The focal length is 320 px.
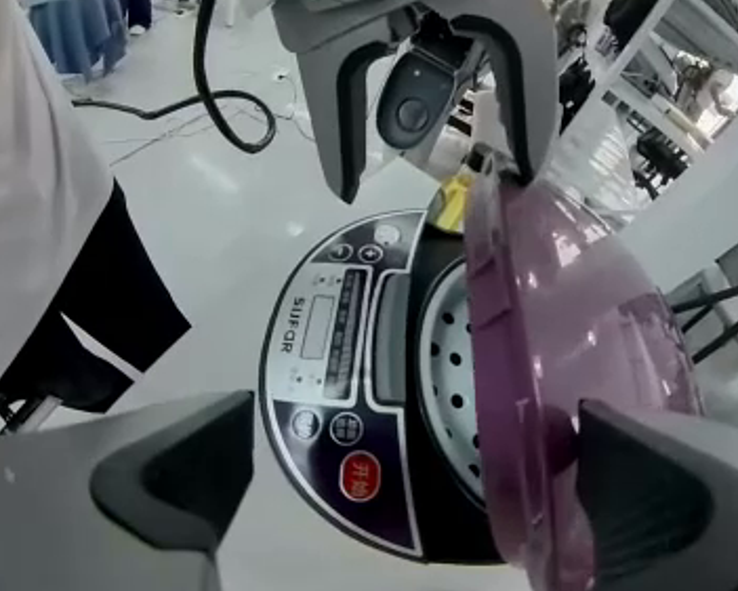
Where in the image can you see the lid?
[564, 348]

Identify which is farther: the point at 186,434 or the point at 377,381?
the point at 377,381

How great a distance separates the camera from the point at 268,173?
1.502m

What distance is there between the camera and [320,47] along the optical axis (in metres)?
0.122

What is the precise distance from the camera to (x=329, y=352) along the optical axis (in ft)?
0.572

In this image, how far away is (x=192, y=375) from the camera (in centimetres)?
34.8

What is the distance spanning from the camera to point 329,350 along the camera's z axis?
17.5 centimetres

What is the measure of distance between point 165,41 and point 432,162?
7.635 ft

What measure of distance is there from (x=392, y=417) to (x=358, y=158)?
13.8 cm

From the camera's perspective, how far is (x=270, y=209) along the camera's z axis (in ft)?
4.653

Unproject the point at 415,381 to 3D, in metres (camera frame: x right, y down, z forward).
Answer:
(0.028, 0.053, 0.193)

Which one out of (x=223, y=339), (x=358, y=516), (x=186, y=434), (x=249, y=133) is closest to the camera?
(x=186, y=434)

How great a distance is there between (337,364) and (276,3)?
0.181 m

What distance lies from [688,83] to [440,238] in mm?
2830

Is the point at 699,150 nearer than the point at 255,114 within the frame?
Yes

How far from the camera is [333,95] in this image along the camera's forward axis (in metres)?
0.137

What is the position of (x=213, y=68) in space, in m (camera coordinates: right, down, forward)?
(-1.126, -1.494, 1.758)

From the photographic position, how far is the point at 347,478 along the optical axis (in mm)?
146
